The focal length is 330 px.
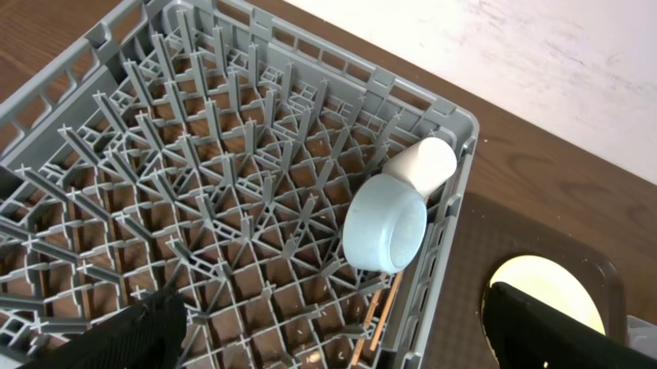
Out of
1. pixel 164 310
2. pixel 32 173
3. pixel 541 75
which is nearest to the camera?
pixel 164 310

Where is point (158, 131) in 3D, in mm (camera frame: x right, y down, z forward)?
(-239, -74, 460)

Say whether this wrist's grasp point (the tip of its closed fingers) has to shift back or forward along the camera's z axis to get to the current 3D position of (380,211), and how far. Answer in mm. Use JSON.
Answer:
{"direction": "forward", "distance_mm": 256}

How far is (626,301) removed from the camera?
50.6cm

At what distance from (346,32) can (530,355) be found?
2.078ft

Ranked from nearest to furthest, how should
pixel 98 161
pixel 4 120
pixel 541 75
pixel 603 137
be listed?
pixel 4 120
pixel 98 161
pixel 541 75
pixel 603 137

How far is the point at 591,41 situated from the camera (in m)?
0.47

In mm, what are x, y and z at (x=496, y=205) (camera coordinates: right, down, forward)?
(261, 32, 523)

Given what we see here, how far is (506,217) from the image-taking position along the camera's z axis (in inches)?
20.46

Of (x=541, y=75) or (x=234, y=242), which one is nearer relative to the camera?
(x=234, y=242)

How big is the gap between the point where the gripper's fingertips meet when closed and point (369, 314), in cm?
33.6

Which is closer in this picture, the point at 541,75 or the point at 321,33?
the point at 541,75

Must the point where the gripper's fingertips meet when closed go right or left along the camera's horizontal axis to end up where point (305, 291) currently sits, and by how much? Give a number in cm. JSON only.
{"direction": "left", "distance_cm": 3.1}

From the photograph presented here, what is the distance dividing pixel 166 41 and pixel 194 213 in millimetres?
283

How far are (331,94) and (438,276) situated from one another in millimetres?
316

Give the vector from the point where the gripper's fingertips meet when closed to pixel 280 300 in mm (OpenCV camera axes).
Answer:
(-60, 107, 311)

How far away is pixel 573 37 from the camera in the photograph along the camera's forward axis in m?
0.48

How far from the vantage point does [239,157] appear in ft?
1.53

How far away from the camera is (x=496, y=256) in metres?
0.49

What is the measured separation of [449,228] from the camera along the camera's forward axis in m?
0.39

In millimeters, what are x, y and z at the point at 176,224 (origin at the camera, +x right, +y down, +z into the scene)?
(-190, 49, 407)

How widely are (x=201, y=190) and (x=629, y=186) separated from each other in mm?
745

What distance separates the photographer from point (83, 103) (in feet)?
1.37

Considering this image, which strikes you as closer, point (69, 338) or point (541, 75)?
point (69, 338)

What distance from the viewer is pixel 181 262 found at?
396 millimetres

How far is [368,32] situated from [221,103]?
29.8 cm

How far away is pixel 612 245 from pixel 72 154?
2.698ft
